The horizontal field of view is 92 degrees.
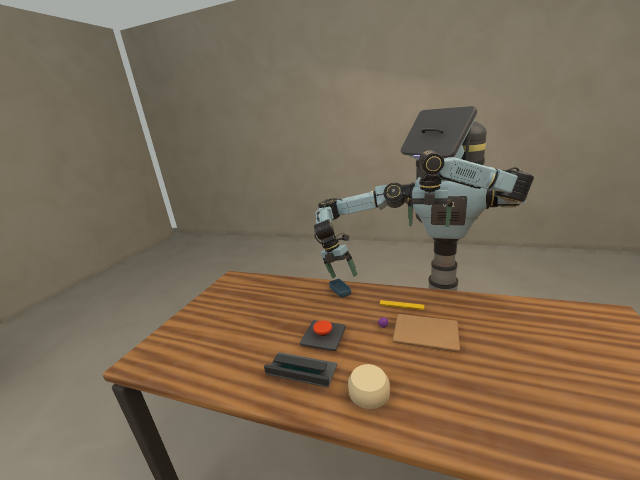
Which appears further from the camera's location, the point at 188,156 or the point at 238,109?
the point at 188,156

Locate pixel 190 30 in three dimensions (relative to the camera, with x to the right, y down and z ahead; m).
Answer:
(-1.542, -2.495, 3.697)

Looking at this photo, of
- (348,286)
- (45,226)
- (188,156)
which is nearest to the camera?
(348,286)

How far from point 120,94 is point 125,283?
247.2 cm

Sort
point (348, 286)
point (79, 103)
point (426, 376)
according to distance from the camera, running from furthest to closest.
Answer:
point (79, 103)
point (348, 286)
point (426, 376)

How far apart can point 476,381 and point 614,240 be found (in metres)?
3.347

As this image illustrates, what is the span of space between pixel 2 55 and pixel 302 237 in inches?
138.83

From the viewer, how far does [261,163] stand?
407.5 centimetres

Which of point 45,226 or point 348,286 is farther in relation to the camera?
point 45,226

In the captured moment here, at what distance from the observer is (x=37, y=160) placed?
322.8cm

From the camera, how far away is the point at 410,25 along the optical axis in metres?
2.978

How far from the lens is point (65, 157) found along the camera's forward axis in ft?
11.386

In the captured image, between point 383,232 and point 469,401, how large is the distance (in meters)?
3.103

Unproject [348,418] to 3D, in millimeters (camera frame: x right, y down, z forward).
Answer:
(78, 488, 848)

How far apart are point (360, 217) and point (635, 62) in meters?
2.765

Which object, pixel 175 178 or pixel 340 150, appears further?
pixel 175 178

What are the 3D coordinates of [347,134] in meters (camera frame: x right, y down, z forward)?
(0.316, -1.213, 3.569)

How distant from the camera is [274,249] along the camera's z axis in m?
4.022

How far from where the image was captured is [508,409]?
82.7 cm

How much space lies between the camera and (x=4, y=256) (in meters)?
3.009

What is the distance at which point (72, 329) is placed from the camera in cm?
278.7

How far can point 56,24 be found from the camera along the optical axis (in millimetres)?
3338

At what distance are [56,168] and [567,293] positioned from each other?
514.1 centimetres
